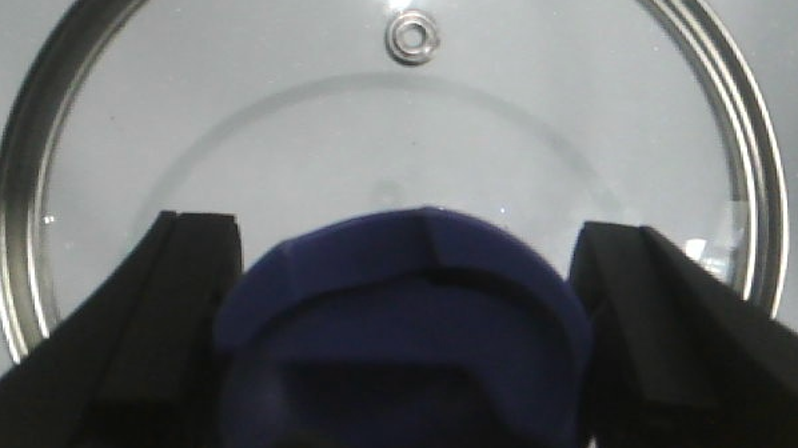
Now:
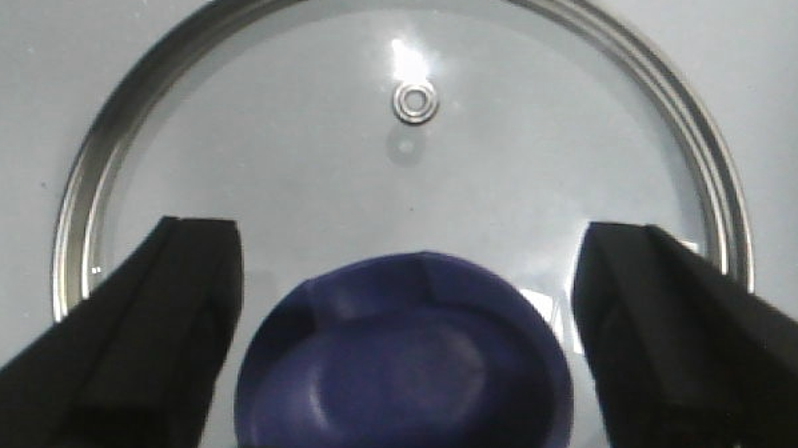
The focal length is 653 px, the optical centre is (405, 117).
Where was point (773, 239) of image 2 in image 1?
[701, 173]
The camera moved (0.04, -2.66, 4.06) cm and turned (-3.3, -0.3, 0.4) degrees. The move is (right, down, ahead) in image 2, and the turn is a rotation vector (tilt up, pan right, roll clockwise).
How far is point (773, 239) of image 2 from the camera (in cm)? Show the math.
Match in image 1: (701, 173)
Lens distortion: small
Without the rotation = (701, 173) rotated by (3.3, 0.3, -0.4) degrees = (704, 133)
Parallax in y = 133 - 239 = -106 px
Pixels from centre = 133 - 117 = 16 px
Depth = (focal length * move down - pixels from centre * move ahead) / parallax = (653 * (-2.66) - 16 * 4.06) / (-106) = (-1736.98 - 64.96) / (-106) = -1801.94 / (-106) = 17.0 cm
